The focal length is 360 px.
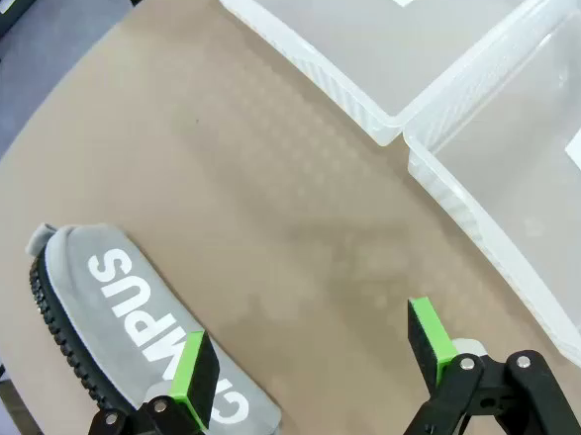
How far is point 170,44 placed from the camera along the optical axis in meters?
0.287

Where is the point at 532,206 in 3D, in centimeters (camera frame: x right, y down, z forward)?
(17.5, -0.9, 22.0)

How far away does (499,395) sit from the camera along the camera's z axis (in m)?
0.084

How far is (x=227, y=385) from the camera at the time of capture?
0.225 metres

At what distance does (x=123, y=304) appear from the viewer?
219 mm

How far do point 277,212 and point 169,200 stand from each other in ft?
0.284

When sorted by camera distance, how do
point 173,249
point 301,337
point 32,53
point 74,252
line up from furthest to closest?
point 32,53
point 173,249
point 301,337
point 74,252

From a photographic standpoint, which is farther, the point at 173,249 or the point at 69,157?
the point at 69,157

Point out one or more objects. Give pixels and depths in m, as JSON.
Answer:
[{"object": "grey pouch", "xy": [130, 313], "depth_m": 0.219}]

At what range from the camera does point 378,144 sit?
9.70 inches

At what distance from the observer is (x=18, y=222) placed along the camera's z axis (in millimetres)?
299

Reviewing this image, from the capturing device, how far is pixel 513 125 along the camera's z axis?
22.8 centimetres

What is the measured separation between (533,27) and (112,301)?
35.3 cm

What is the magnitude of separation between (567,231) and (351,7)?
24.7cm

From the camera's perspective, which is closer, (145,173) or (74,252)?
(74,252)

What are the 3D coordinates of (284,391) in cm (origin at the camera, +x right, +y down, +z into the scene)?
(-0.5, 12.4, 23.8)

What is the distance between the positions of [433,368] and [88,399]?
1.005 feet

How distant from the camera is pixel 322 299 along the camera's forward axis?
241 mm
